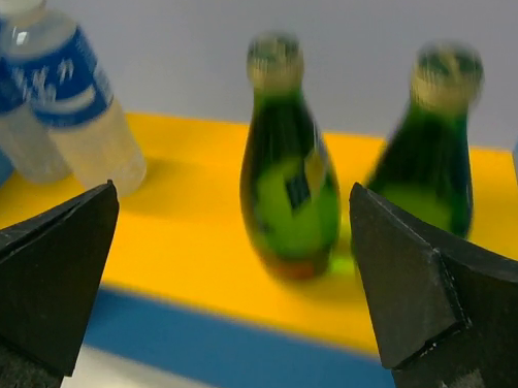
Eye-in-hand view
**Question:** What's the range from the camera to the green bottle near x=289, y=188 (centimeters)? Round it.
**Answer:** 24

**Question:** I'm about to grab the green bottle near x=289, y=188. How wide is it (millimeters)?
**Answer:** 49

